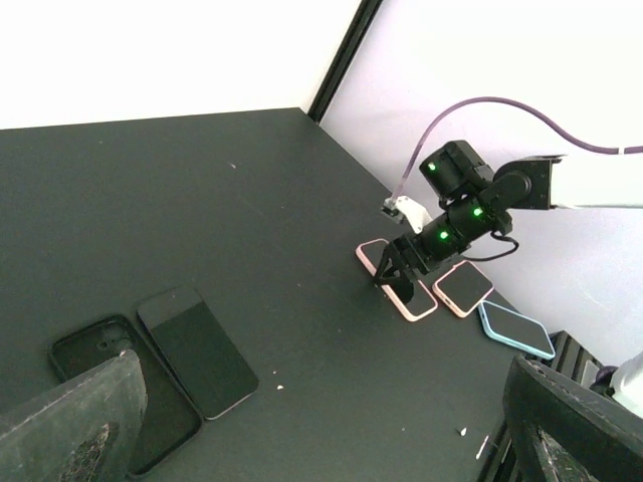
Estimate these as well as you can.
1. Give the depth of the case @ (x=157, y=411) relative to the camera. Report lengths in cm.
36.1
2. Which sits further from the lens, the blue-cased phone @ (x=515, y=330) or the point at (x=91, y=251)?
blue-cased phone @ (x=515, y=330)
